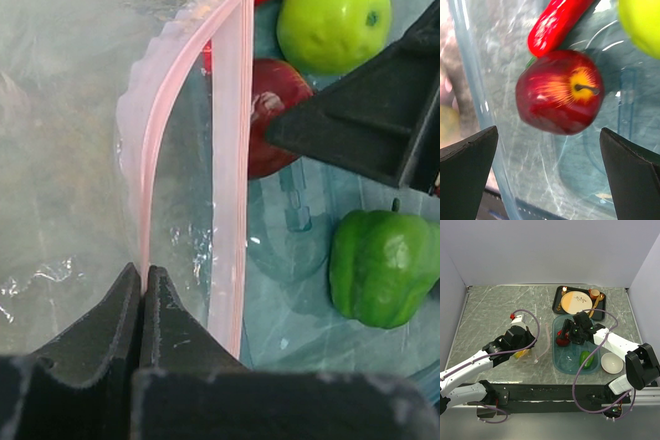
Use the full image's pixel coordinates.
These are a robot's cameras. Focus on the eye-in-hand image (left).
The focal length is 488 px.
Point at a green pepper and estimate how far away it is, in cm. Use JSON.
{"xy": [385, 268], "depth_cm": 35.5}
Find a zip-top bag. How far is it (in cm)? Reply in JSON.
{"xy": [46, 153], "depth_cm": 29.7}
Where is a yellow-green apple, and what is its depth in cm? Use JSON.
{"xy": [334, 16], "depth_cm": 32.7}
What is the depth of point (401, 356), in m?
0.45
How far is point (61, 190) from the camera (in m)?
0.30
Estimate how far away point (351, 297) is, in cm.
38.0
